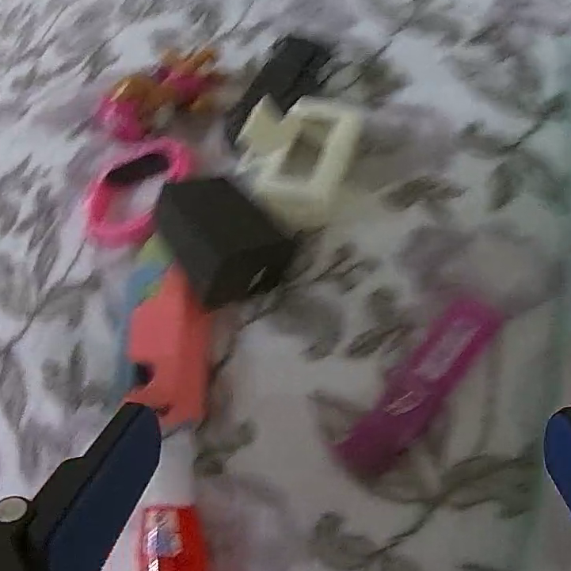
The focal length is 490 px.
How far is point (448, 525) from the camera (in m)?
0.163
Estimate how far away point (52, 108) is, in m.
0.290
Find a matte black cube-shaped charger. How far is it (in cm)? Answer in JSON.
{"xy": [224, 240], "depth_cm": 17.8}
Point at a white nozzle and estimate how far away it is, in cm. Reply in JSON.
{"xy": [177, 479], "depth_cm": 18.0}
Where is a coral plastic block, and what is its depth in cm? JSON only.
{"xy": [168, 355], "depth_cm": 18.2}
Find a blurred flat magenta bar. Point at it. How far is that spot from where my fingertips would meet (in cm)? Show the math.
Where the fingertips would meet: pixel (352, 402), depth ≈ 12.9 cm
Blurred flat magenta bar: pixel (422, 375), depth ≈ 18.0 cm
Ahead = object depth − fingertip depth = 18.0 − 12.9 = 5.1 cm
Right of the fingertips ≈ 2.7 cm
Down from the fingertips ≈ 0.4 cm
Distance = √(ahead² + right² + down²) = √(5.1² + 2.7² + 0.4²) = 5.8 cm
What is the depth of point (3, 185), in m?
0.263
